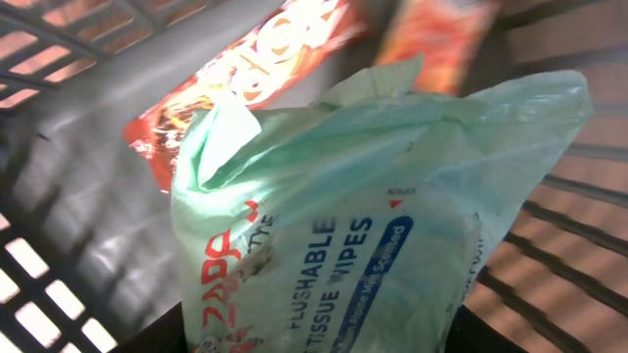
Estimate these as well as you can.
**Question:** What is the distance between the camera and pixel (171, 163) (millimetres)? A rough figure will do.
**Answer:** 209 mm

**Question:** Is it more than 330 mm from the camera to pixel (594, 39)? Yes or no?
**Answer:** no

**Question:** I need to know: is pixel (83, 212) over 500 mm from the camera? Yes or no?
**Answer:** no

**Question:** Distance of pixel (96, 104) from camera < 300 mm? Yes or no?
**Answer:** yes

**Question:** Which is further into the scene, pixel (19, 55) or pixel (136, 226)?
**Answer:** pixel (136, 226)

